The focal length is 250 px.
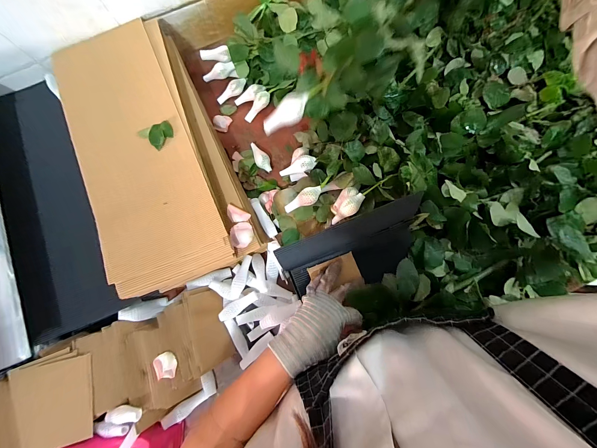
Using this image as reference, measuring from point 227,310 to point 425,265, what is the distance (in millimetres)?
385

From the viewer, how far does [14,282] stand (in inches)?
17.57

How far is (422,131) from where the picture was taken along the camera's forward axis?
50.0 cm

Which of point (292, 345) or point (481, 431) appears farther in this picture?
point (292, 345)

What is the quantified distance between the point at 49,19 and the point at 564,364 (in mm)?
929

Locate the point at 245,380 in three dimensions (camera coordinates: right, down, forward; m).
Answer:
(-0.070, 0.205, 0.330)

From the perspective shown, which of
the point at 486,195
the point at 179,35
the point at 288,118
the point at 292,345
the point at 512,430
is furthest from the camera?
the point at 179,35

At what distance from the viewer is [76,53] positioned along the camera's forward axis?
0.55 meters

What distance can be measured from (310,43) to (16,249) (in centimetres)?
73.6

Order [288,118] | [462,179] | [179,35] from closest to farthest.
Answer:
[288,118] → [462,179] → [179,35]

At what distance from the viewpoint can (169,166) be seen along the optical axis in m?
0.49

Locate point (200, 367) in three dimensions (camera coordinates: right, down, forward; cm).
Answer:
(-18.5, 26.8, 47.3)

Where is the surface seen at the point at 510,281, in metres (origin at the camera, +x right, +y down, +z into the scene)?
(0.312, 0.084, 0.370)

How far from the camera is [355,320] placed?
35.8 cm

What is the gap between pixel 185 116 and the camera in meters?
0.50

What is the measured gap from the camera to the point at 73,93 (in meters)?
0.52

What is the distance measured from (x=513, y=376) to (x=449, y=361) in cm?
4.5

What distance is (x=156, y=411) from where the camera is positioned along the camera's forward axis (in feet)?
1.56

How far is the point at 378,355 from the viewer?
272 mm

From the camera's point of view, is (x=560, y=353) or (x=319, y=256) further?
(x=319, y=256)

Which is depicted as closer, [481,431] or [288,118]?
[481,431]

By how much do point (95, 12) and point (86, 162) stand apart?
1.079ft

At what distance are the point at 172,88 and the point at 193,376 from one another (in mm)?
565
